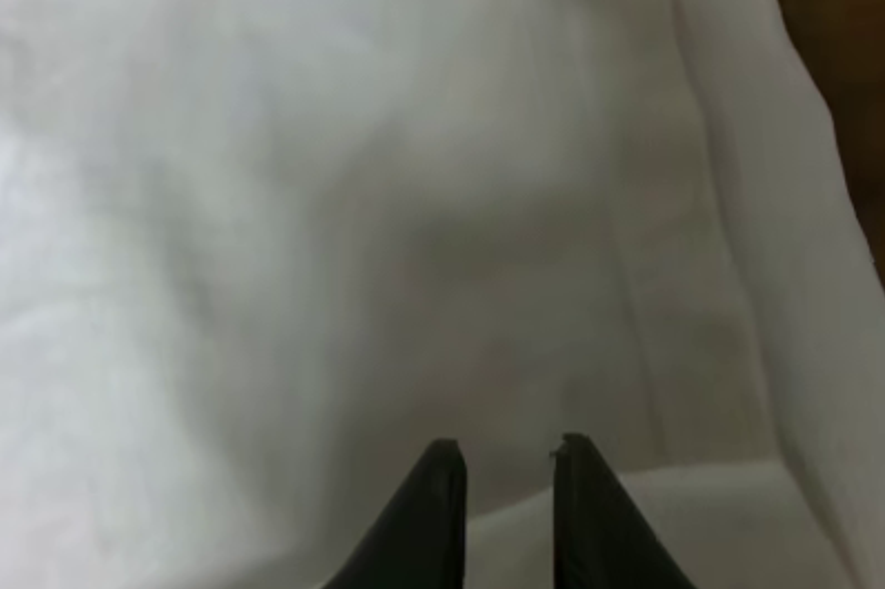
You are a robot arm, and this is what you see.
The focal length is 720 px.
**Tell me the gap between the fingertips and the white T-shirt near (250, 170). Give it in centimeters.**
7.9 cm

